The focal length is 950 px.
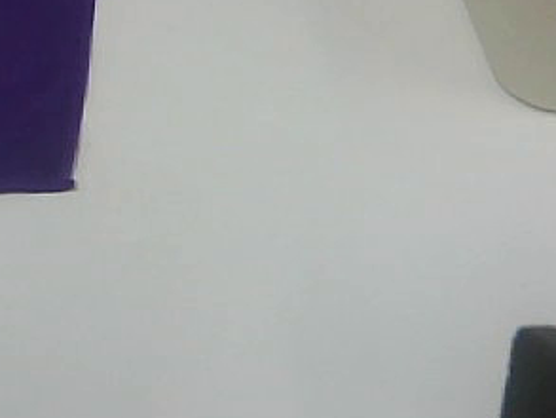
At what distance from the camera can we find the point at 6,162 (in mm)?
438

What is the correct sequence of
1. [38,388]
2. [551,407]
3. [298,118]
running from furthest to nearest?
1. [298,118]
2. [38,388]
3. [551,407]

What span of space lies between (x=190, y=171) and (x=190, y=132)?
0.080 ft

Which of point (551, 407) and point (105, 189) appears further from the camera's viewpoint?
point (105, 189)

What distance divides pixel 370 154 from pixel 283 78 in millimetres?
63

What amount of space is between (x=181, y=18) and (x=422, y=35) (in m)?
0.13

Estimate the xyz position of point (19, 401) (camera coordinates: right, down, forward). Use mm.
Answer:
(-101, 75, 369)

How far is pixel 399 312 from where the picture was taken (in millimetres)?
404

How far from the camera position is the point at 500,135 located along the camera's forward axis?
0.47 metres

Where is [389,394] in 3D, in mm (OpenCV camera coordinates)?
(43, 72, 383)

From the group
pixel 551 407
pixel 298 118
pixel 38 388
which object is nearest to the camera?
pixel 551 407

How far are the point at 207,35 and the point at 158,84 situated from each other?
0.144 ft

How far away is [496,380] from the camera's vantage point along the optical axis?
0.39 meters

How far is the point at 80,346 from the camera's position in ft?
1.26

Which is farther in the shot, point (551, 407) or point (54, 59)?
point (54, 59)

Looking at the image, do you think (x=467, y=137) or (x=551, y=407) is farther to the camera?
(x=467, y=137)

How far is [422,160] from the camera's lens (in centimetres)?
45.4

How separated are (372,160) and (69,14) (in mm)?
182

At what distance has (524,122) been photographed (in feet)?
1.55

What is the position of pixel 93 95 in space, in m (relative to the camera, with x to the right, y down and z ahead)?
(-0.092, -0.056, 0.466)

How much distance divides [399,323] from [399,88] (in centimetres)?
13.4

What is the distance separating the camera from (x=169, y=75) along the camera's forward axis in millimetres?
478

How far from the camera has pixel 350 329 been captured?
398 millimetres
